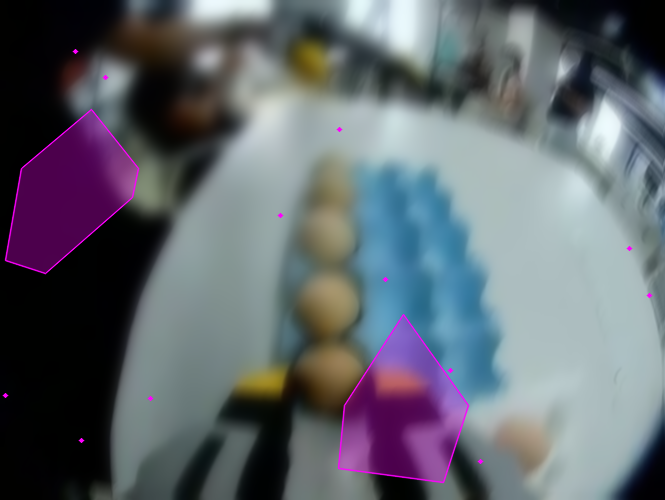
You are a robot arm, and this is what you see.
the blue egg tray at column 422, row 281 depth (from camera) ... 14.6 cm
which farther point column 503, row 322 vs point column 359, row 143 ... point column 359, row 143
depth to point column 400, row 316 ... 13.6 cm
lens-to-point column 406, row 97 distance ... 165.7 cm
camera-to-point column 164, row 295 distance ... 17.0 cm
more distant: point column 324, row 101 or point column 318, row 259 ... point column 324, row 101
